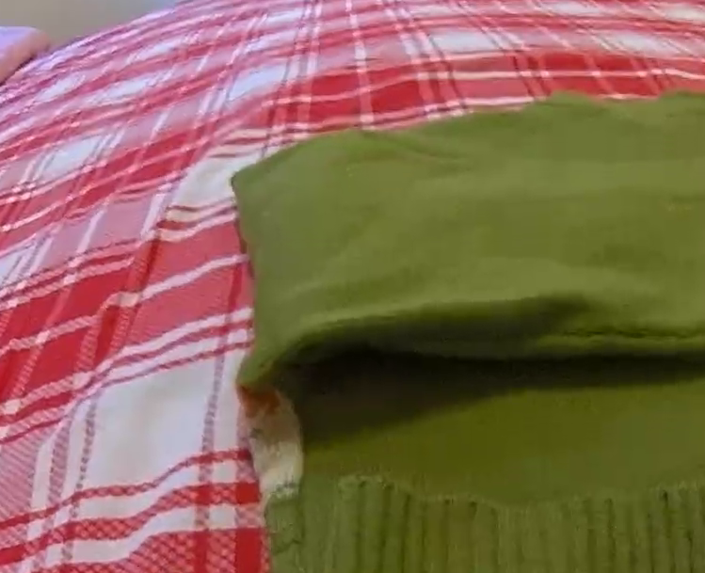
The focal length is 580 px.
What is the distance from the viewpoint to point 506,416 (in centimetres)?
14.7

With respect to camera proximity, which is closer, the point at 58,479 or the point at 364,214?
the point at 58,479

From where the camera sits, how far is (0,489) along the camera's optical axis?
0.171 meters

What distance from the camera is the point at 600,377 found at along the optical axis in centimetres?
15.3

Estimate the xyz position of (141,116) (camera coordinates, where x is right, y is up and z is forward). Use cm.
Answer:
(-18.1, 15.6, 46.5)

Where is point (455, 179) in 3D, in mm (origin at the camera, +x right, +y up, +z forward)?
(40, 45, 232)

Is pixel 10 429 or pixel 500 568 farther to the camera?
pixel 10 429

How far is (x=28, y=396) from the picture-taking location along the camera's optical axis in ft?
0.691

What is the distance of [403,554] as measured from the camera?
12.0 cm

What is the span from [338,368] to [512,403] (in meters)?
0.050

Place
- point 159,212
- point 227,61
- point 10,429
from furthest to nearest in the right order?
point 227,61, point 159,212, point 10,429

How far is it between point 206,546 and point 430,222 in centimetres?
12.5

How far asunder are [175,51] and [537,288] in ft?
2.113

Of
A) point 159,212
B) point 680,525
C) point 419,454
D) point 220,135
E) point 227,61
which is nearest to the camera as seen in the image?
point 680,525

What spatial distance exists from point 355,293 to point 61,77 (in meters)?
0.825

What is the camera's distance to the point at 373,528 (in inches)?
4.92

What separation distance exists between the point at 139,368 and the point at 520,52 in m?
0.365

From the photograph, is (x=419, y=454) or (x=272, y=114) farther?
(x=272, y=114)

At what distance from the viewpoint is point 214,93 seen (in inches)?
17.91

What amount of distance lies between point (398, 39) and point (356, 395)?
1.305ft

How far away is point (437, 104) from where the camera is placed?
342 mm

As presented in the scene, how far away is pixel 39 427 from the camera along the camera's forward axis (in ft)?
0.633

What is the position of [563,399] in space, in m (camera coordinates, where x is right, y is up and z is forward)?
(0.058, -0.030, 0.149)
